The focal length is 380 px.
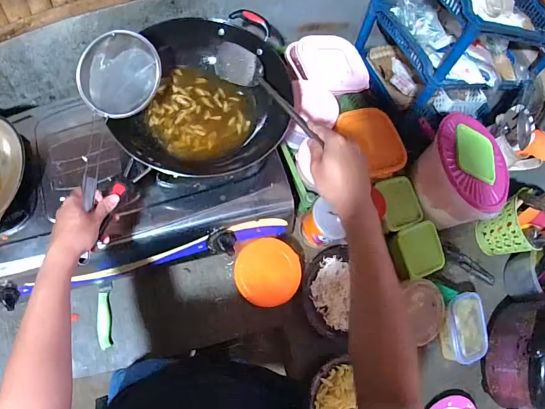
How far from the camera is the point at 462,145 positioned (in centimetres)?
72.2

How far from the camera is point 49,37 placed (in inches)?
22.40

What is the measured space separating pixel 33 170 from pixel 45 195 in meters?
0.060

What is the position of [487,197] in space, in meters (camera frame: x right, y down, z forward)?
(0.460, -0.039, 0.712)

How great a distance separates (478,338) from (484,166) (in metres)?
0.381

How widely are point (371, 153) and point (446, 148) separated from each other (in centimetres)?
16.3

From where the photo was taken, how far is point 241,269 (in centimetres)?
68.1

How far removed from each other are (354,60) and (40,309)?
836mm

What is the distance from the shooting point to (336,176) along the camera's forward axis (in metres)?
0.447

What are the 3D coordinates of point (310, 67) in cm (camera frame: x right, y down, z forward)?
(10.1, -31.3, 83.2)

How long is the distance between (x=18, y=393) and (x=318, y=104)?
71.8cm

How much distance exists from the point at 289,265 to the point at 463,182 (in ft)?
1.321

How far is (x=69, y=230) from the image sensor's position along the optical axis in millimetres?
424

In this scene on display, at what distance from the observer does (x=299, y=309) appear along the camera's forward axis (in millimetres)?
752

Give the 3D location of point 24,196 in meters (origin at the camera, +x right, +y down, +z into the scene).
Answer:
(-0.439, -0.031, 0.582)

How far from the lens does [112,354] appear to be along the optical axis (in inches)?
25.10

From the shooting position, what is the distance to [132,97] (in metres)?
0.579

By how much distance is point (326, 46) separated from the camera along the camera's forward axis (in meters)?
0.862
